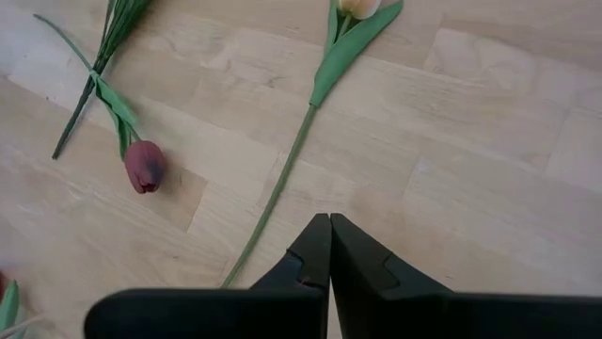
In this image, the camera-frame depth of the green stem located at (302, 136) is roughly nine inches.
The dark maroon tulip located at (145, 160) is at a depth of ten inches.
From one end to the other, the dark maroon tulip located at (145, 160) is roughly two inches.
